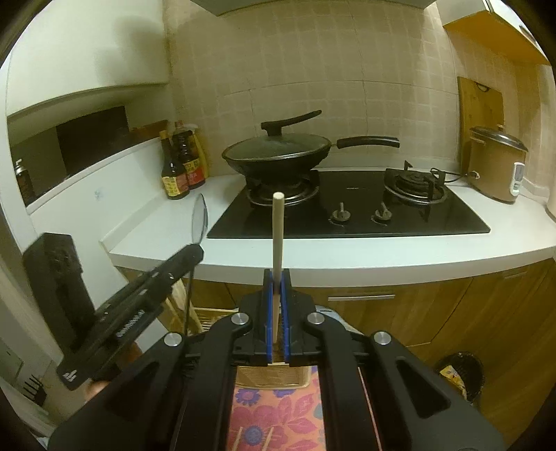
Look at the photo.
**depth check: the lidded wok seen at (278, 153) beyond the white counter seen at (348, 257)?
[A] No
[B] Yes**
[B]

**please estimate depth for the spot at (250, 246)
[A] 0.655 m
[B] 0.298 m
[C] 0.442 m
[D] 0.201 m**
[C]

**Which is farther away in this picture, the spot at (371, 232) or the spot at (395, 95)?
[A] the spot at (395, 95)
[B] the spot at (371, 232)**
[A]

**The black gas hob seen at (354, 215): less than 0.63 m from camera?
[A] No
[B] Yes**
[B]

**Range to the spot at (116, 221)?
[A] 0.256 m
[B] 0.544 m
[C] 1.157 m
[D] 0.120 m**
[B]

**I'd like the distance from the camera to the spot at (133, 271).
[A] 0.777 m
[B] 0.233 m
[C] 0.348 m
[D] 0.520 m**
[D]

